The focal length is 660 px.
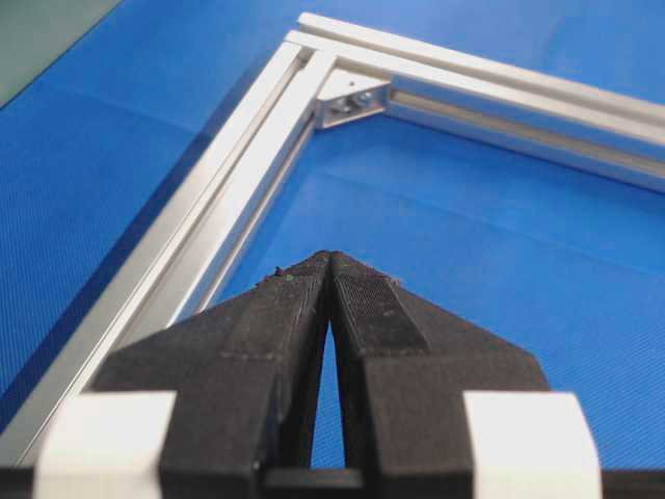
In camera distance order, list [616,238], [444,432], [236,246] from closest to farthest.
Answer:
[444,432] < [236,246] < [616,238]

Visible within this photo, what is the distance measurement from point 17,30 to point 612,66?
348 mm

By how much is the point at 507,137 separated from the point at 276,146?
0.391 feet

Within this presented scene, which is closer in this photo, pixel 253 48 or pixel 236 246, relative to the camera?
pixel 236 246

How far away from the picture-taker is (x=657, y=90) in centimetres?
37.7

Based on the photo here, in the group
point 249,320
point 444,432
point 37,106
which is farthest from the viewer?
point 37,106

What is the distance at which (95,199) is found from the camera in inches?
11.76

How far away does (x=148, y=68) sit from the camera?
0.362 metres

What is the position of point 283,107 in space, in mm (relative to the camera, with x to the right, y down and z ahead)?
(-18, -64, 309)

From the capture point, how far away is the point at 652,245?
30.1 cm

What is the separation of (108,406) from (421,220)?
24.5 cm

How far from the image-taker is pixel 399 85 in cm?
33.6

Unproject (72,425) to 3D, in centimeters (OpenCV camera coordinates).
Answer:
(-2.5, 1.8, 6.5)

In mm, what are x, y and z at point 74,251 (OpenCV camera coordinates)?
(-104, 2, 279)

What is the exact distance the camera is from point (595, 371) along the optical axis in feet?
0.842

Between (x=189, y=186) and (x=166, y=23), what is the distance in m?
0.164

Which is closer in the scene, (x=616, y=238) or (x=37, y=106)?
(x=616, y=238)

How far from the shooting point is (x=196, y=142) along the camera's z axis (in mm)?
326

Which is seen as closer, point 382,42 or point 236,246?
point 236,246

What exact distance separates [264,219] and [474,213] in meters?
0.097

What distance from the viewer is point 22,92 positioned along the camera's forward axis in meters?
0.344

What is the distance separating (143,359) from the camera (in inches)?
3.04

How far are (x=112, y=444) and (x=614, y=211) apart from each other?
0.299 metres
